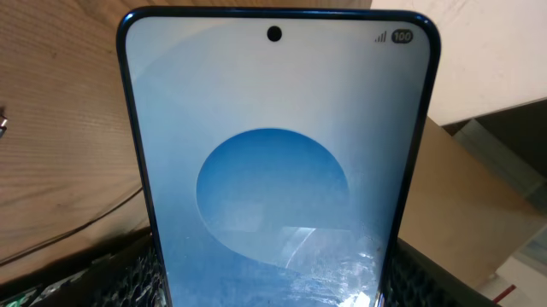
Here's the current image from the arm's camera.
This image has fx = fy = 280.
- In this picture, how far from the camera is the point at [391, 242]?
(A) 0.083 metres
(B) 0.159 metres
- A
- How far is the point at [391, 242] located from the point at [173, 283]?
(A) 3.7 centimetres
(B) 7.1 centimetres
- B
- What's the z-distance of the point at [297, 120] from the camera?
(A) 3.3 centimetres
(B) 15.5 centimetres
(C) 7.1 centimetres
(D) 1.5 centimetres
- C
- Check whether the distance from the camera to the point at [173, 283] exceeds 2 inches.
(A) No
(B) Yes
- B
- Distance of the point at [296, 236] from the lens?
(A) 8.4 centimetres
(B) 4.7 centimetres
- A
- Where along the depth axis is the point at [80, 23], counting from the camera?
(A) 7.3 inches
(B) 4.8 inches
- A
